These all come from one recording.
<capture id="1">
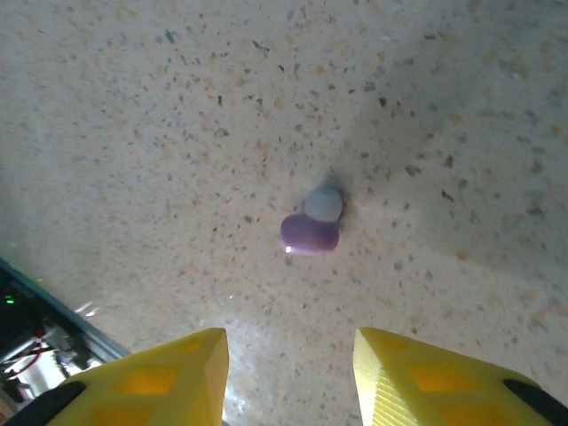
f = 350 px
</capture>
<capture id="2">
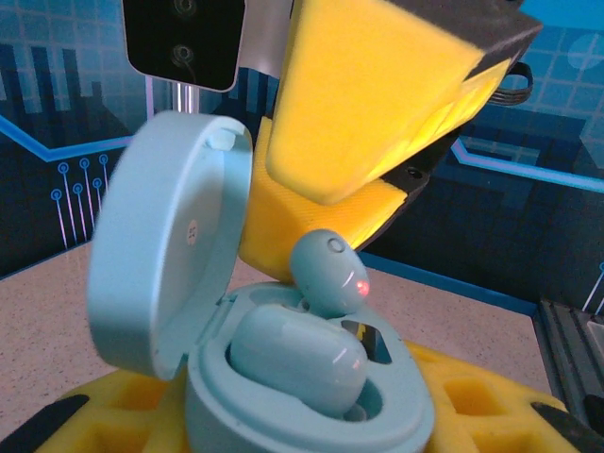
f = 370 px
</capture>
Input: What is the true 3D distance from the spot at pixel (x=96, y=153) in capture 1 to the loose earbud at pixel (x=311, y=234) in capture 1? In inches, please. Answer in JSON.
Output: {"answer_in": 5.4}
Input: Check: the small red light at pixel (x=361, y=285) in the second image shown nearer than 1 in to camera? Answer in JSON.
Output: {"answer": false}
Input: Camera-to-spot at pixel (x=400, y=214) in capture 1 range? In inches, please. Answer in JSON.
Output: {"answer_in": 4.2}
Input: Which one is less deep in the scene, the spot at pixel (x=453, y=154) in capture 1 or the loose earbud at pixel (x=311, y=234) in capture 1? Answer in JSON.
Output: {"answer": "spot at pixel (x=453, y=154) in capture 1"}
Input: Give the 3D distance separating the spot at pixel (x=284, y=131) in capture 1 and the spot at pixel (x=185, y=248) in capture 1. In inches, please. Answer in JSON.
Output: {"answer_in": 3.7}
